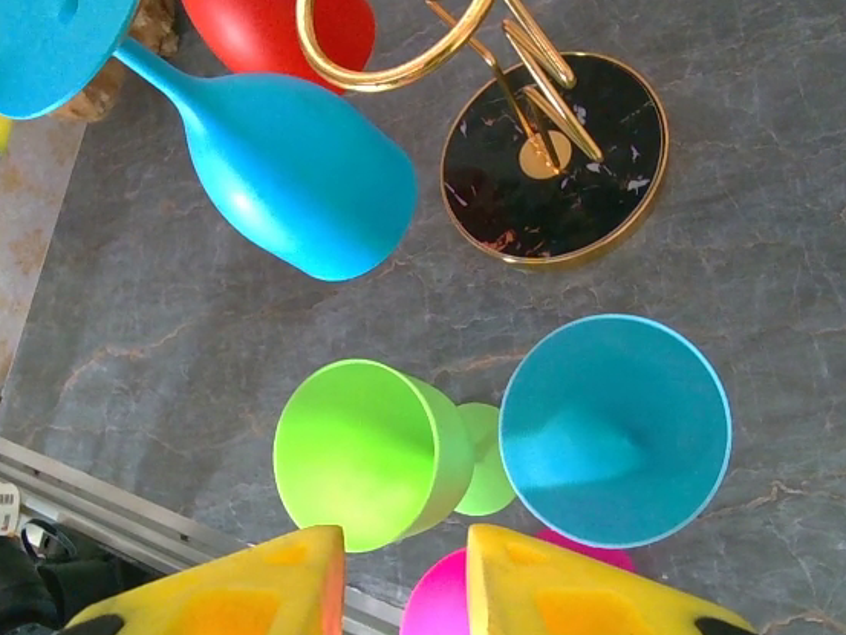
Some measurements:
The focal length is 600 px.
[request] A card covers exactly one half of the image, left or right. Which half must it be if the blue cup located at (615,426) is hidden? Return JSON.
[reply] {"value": "right"}
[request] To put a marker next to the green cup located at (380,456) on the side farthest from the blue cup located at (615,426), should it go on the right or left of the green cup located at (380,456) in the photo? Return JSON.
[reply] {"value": "left"}
